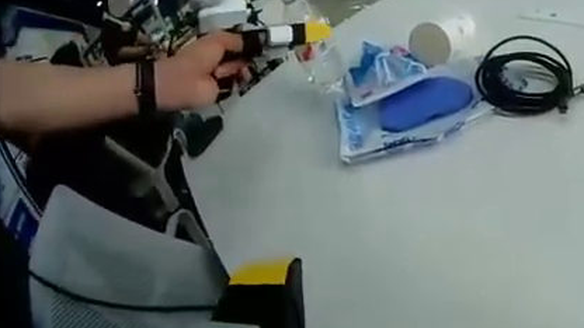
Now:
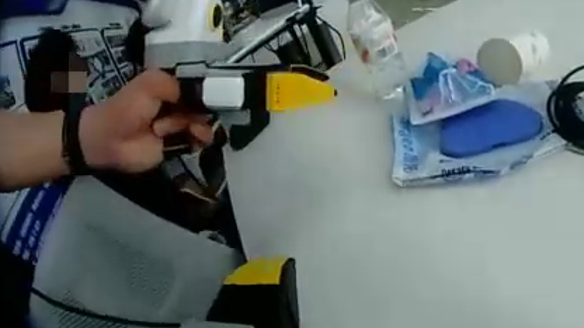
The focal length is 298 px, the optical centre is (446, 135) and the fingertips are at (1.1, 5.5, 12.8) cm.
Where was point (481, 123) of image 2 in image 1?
[416, 99]
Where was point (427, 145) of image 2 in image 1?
[369, 124]
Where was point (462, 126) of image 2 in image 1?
[399, 104]
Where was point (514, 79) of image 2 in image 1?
[444, 58]
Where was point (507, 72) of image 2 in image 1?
[437, 52]
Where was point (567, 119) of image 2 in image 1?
[494, 88]
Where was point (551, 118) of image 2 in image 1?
[479, 88]
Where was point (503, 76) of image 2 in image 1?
[434, 57]
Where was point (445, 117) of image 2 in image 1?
[383, 97]
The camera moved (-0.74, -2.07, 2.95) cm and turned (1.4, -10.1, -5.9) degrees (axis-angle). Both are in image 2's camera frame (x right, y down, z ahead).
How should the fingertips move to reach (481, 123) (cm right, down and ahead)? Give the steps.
In image 1: (416, 99)
Lens distortion: small
Corrected for the turn = (416, 99) rotated by (-1.4, 10.1, 5.9) degrees = (472, 106)
Parallax in y = 106 − 123 = -17 px
Pixels from centre = 106 − 135 = -29 px
Depth = (focal length × move down − pixels from centre × move ahead) / parallax = (298 × (-2.07) − (-29) × 2.95) / (-17) = (-616.86 − (-85.55)) / (-17) = -531.31 / (-17) = 31.3 cm
Right of the camera = (x − centre x) × depth / focal length = (481 − 446) × 31.3 / 298 = 3.7 cm
Down from the camera = (y − centre y) × depth / focal length = (123 − 135) × 31.3 / 298 = -1.3 cm
Offset = (right, down, depth) − fingertips = (3.7, -1.3, 31.3) − (1.1, 5.5, 12.8) = (2.6, -6.8, 18.5) cm
Between the fingers? no
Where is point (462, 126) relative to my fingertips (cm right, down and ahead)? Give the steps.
In image 1: (399, 104)
Lens distortion: too large to triangulate
Depth ≈ 31.4 cm
Right of the camera = (x − centre x) × depth / focal length = (462 − 446) × 31.4 / 298 = 1.7 cm
Down from the camera = (y − centre y) × depth / focal length = (126 − 135) × 31.4 / 298 = -0.9 cm
Offset = (right, down, depth) − fingertips = (1.7, -0.9, 31.4) − (1.1, 5.5, 12.8) = (0.6, -6.4, 18.6) cm
Between the fingers? no
